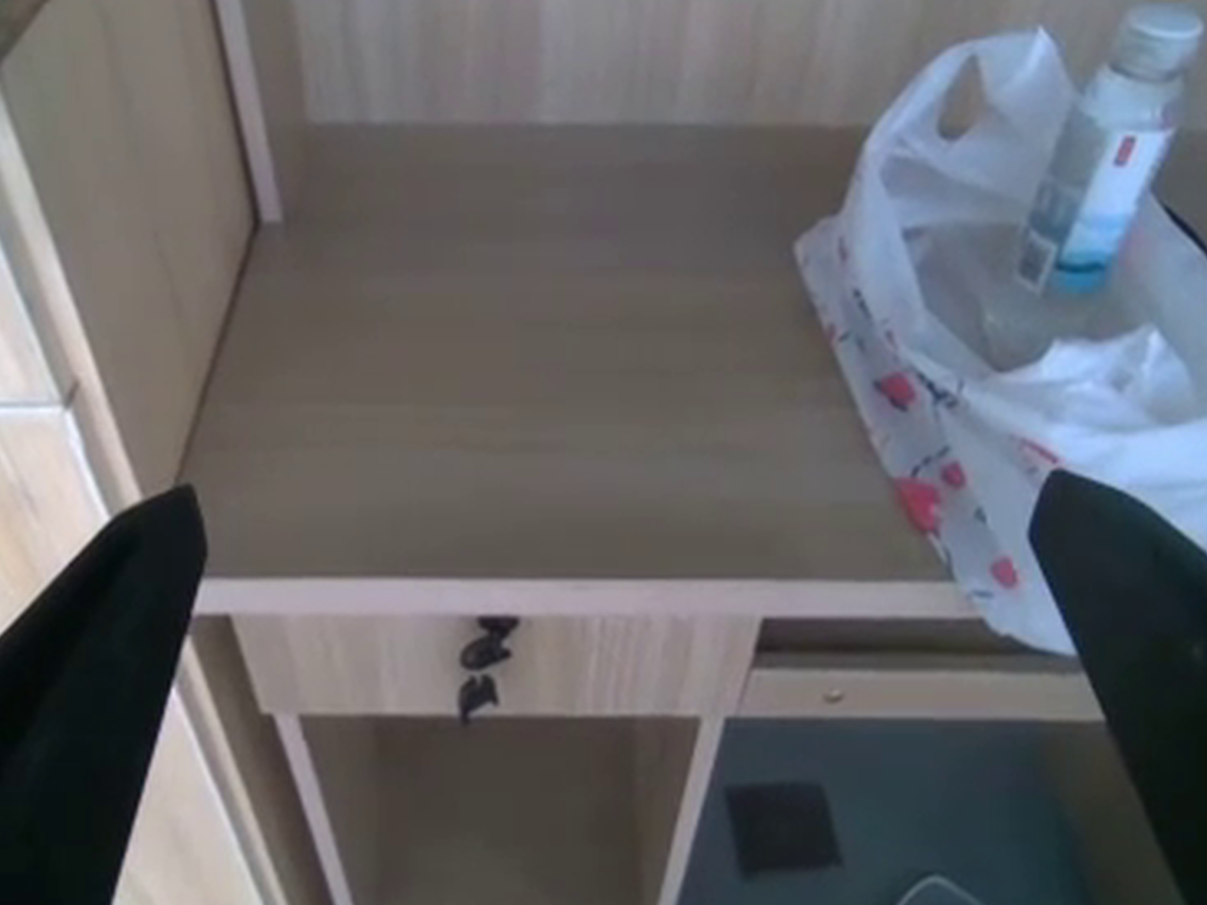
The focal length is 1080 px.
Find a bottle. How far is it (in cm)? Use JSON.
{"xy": [1109, 149], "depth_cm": 54.6}
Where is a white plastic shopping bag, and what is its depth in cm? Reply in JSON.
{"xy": [1146, 409], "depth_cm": 46.2}
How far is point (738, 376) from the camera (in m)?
0.621
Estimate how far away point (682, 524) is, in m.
0.549
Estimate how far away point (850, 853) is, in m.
1.118
